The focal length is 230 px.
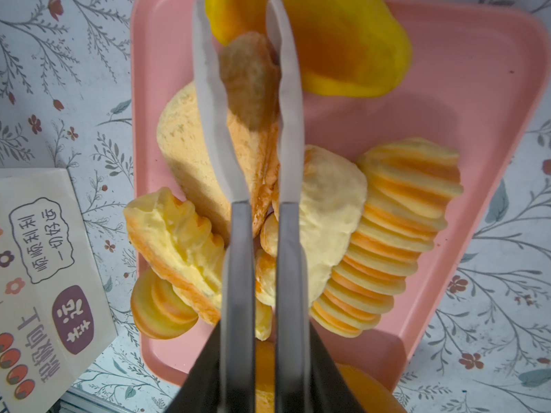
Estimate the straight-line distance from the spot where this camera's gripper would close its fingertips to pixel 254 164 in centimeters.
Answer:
7.8

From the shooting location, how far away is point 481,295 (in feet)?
0.639

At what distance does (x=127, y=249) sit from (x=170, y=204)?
5.78 inches

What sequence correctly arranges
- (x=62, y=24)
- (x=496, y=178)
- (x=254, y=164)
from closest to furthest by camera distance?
(x=254, y=164) → (x=496, y=178) → (x=62, y=24)

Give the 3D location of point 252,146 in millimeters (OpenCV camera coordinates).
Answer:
(-13, -30, 123)

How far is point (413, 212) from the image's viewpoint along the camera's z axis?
0.142 m

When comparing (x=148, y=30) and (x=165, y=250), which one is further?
(x=148, y=30)

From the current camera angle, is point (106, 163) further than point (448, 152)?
Yes

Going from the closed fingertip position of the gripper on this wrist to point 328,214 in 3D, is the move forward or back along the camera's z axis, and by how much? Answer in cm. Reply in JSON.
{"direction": "forward", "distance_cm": 3.7}

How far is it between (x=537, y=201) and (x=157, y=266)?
268 millimetres

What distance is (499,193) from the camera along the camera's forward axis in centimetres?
17.0

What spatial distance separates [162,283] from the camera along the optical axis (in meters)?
0.204

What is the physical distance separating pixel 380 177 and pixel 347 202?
1.14 inches

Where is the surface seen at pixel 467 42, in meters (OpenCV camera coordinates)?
(0.115, -0.093, 0.143)

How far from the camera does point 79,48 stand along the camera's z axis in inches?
7.42

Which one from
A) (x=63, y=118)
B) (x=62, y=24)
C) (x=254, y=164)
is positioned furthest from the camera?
(x=63, y=118)

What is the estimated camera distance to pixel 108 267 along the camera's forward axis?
26.2 centimetres

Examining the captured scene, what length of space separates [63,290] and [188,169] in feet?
0.660

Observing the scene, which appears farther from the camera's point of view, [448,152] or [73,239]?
[73,239]

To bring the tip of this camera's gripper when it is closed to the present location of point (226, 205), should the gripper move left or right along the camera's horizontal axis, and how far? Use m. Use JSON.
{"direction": "left", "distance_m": 0.029}

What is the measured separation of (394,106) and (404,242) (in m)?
0.086

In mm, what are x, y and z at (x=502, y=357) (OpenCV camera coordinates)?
(192, 120, 208)

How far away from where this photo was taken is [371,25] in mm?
111

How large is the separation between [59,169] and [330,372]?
0.289 m

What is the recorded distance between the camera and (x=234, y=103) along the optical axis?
11.1 cm

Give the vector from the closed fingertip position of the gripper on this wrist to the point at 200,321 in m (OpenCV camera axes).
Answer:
(-0.079, 0.072, 0.161)

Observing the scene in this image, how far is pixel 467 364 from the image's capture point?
217 millimetres
